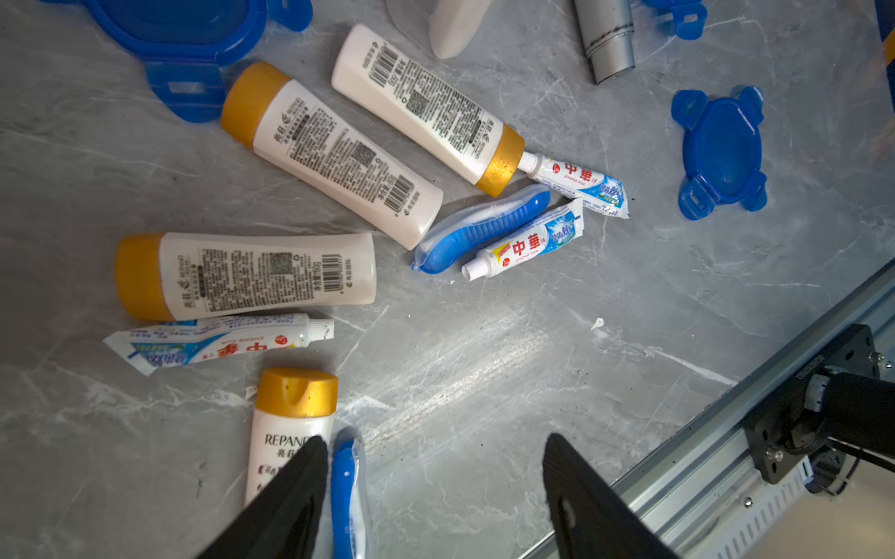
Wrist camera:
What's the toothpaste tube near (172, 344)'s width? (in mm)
Around 19 millimetres across.
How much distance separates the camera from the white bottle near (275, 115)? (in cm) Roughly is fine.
Its depth is about 16 centimetres.
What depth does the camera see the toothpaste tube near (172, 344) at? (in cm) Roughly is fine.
About 16 centimetres from the camera.
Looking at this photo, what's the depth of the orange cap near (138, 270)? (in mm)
I'd say 146 millimetres.
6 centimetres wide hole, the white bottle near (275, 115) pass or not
Yes
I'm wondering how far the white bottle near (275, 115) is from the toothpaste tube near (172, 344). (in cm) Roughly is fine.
Looks like 12 centimetres.
